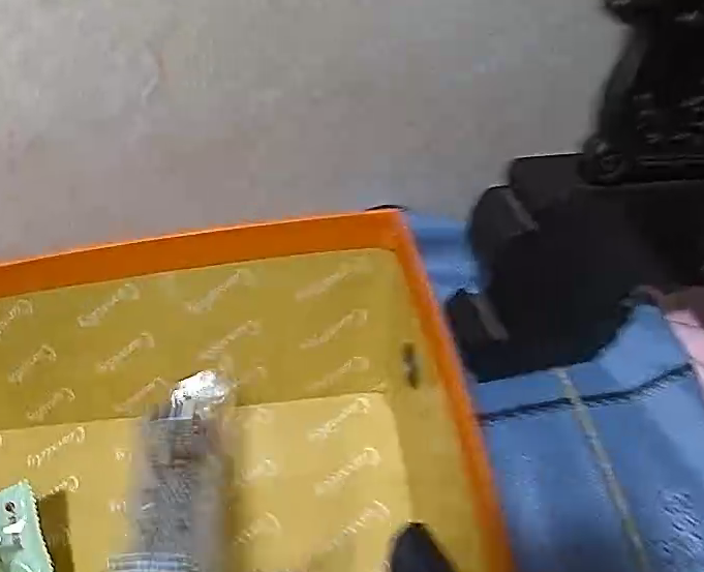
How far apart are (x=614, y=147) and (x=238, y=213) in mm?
206

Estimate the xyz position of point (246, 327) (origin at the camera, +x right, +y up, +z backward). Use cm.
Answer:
(-4.9, -1.9, -29.2)

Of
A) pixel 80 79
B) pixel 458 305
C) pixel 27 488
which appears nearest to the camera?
pixel 27 488

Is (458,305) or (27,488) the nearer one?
(27,488)

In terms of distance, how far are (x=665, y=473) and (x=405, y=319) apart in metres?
0.169

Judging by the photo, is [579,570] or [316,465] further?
[316,465]

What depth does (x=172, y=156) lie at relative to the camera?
12.83 inches

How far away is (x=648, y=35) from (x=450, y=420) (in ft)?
0.601

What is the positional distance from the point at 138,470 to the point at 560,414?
22.4 centimetres

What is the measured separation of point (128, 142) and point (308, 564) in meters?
0.227

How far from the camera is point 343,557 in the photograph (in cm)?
26.4

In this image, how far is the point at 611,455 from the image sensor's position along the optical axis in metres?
0.308

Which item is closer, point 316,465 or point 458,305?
point 316,465

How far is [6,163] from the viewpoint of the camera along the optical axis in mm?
302

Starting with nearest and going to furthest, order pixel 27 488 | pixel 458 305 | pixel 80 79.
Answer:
pixel 27 488 < pixel 80 79 < pixel 458 305

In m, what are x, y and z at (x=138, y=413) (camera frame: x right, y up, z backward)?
(-0.112, -0.067, -0.318)

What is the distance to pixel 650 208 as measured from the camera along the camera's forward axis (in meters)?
0.296

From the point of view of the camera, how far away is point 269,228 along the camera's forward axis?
0.260 meters

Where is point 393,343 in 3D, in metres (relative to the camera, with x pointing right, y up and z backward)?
(0.019, -0.026, -0.296)

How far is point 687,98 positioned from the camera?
0.263m

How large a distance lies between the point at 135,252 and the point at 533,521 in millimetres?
219

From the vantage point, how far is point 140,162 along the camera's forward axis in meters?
0.323

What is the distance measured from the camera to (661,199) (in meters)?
0.295
